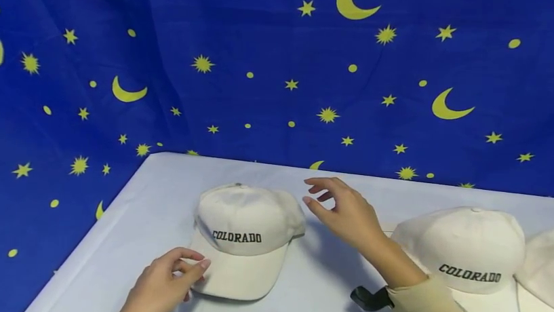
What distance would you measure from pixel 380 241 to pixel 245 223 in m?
0.211

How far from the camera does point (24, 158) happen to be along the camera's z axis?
1.462 ft

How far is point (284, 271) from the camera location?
54.6 cm

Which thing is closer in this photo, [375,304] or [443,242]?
[375,304]

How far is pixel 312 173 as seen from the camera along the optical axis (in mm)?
740

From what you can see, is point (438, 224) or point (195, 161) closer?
point (438, 224)

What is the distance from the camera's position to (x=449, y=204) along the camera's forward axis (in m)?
0.661

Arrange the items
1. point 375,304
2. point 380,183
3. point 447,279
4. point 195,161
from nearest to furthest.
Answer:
point 375,304, point 447,279, point 380,183, point 195,161

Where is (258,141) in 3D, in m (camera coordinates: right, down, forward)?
(-0.042, -0.036, 0.737)

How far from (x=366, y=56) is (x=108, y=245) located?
61.1cm

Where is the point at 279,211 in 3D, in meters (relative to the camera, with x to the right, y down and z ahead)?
(0.004, 0.106, 0.544)

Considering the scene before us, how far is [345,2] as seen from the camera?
517 millimetres

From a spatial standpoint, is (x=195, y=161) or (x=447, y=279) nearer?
(x=447, y=279)

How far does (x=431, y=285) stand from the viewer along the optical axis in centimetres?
40.1

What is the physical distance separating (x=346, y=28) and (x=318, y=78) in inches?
4.23

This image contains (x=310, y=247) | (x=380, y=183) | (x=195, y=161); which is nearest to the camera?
(x=310, y=247)

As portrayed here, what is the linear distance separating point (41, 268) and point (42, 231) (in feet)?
0.246

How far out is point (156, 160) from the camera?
78.5 cm

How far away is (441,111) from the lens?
612 mm

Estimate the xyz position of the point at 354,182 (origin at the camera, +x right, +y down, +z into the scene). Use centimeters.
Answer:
(16.8, 6.6, 70.1)

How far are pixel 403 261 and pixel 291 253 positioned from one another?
212 mm

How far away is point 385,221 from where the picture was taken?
0.609 metres

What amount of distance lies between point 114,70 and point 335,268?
22.96 inches
